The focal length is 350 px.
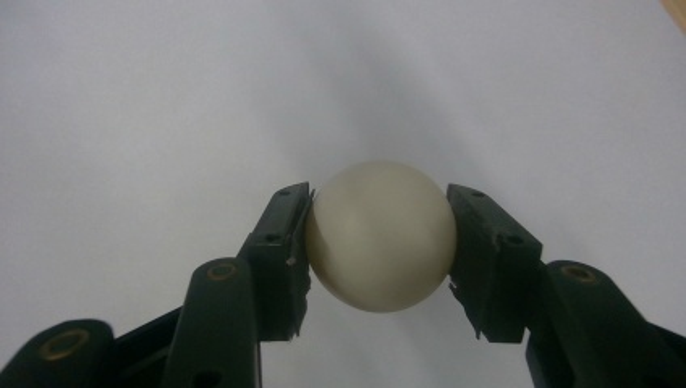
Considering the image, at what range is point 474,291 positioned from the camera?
3.10 inches

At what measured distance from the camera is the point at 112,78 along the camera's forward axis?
204mm

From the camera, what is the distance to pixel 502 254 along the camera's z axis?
2.75 inches

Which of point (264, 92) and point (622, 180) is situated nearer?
point (264, 92)

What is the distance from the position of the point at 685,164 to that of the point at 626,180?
47 mm

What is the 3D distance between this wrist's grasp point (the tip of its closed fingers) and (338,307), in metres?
0.11

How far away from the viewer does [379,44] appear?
0.737 ft

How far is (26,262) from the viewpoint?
0.19m

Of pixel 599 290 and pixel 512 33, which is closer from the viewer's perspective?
pixel 599 290

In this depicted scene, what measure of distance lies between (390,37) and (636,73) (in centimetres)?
17.7

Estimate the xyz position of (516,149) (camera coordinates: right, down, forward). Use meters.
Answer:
(0.114, -0.029, 0.229)

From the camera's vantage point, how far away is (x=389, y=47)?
0.23 m

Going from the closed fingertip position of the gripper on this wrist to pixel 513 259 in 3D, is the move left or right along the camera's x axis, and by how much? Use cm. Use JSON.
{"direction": "right", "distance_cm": 2.5}

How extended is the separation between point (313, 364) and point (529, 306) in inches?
6.35

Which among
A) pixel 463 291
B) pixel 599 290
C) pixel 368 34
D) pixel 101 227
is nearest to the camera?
pixel 599 290

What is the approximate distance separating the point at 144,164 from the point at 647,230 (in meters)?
0.32

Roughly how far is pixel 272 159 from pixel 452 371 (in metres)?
0.17

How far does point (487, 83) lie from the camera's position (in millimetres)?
231

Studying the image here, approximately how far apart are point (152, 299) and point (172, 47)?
0.484ft

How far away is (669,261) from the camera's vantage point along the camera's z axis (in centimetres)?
23.5

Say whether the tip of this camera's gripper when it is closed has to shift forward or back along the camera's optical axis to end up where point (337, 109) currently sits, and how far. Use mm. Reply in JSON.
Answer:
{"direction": "forward", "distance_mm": 105}

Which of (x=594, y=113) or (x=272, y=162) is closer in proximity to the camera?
(x=272, y=162)

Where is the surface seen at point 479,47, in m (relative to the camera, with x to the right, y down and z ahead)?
(0.091, -0.097, 0.233)

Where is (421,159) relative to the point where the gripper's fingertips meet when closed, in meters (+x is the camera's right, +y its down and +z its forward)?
(0.041, -0.028, 0.109)

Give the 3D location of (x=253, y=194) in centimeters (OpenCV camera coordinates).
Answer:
(-5.2, 0.1, 20.7)

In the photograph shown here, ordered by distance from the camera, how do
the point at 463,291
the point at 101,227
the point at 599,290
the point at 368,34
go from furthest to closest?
the point at 368,34
the point at 101,227
the point at 463,291
the point at 599,290

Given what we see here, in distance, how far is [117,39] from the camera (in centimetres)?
20.6
